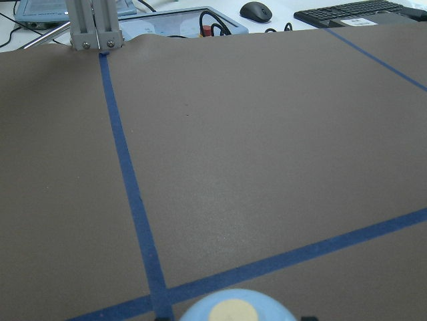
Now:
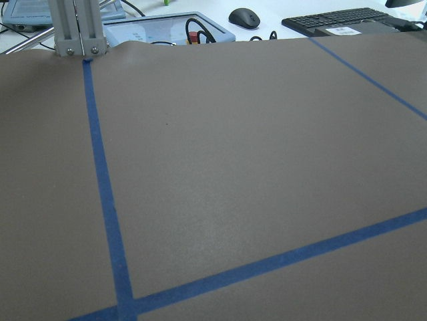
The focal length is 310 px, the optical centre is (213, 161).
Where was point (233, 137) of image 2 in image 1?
[256, 127]
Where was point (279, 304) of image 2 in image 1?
[318, 294]
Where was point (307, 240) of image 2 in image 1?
[341, 229]
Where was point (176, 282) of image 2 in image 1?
[209, 272]
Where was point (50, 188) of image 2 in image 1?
[74, 179]
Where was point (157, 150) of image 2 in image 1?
[179, 140]
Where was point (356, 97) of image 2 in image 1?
[379, 86]
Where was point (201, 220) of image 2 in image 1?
[230, 209]
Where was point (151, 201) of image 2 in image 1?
[177, 191]
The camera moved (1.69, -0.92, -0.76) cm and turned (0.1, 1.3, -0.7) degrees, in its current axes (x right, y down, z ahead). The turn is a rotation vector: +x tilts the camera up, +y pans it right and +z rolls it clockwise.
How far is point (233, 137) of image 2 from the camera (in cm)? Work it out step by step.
Same point in image 1: (256, 127)
Lens distortion: small
Without the rotation = (256, 127) rotated by (-0.1, -1.3, 0.7) degrees = (249, 128)
Disparity in x = 249 − 233 = 16 px
Pixels from centre = 249 − 213 = 36 px
Depth = (focal length × move right − pixels from centre × move ahead) / disparity = (310 × 1.69 − 36 × (-0.76)) / 16 = (523.9 − (-27.36)) / 16 = 551.26 / 16 = 34.5 cm
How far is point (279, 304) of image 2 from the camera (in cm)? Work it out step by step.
Same point in image 1: (318, 294)
Lens distortion: small
Without the rotation = (318, 294) rotated by (-0.1, -1.3, 0.7) degrees = (309, 295)
Disparity in x = 309 − 279 = 30 px
Pixels from centre = 309 − 213 = 96 px
Depth = (focal length × move right − pixels from centre × move ahead) / disparity = (310 × 1.69 − 96 × (-0.76)) / 30 = (523.9 − (-72.96)) / 30 = 596.86 / 30 = 19.9 cm
